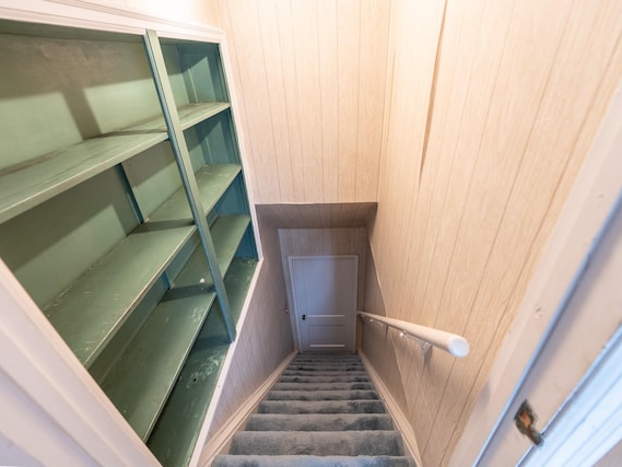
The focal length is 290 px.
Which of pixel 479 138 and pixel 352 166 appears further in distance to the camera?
pixel 352 166

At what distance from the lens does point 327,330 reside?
14.1 ft

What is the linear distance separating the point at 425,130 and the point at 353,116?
1.07 metres

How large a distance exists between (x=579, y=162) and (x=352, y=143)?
1.94 m

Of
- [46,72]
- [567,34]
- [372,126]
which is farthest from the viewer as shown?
[372,126]

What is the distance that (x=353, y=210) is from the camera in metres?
2.79

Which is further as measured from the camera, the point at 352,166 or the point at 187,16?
the point at 352,166

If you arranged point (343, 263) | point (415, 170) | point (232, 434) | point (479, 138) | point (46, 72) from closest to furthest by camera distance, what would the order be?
point (479, 138) → point (46, 72) → point (415, 170) → point (232, 434) → point (343, 263)

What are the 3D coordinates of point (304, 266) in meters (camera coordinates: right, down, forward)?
(-0.08, 0.43, 3.86)

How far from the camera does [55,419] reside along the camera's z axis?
575mm

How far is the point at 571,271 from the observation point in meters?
0.40

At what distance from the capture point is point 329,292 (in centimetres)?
400

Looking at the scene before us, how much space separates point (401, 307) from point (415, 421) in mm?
571

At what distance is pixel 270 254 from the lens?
322 cm

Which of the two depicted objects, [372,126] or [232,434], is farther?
[372,126]

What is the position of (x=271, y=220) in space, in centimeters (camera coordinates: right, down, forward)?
(-40, -14, 308)

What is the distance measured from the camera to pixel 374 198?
8.27 ft

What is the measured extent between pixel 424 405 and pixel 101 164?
1498 millimetres

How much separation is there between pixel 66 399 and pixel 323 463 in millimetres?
1166

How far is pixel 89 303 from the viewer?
100cm

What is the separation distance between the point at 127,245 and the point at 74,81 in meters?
0.64

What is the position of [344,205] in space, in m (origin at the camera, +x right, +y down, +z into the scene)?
(0.31, -0.26, 2.63)

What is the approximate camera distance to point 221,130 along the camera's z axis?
6.95 feet
